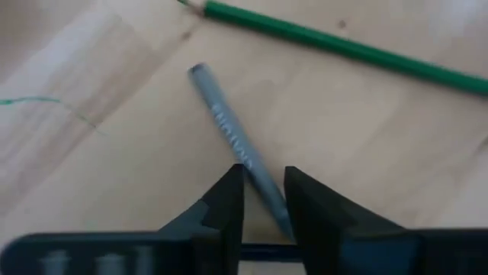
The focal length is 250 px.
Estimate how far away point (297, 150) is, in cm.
10.1
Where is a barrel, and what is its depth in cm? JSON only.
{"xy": [255, 177], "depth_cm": 9.6}
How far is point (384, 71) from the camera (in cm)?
10.9
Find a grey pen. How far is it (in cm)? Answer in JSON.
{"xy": [222, 114], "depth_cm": 9.8}
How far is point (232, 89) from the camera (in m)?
0.101
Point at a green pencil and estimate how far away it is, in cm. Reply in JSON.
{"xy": [343, 47], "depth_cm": 10.3}
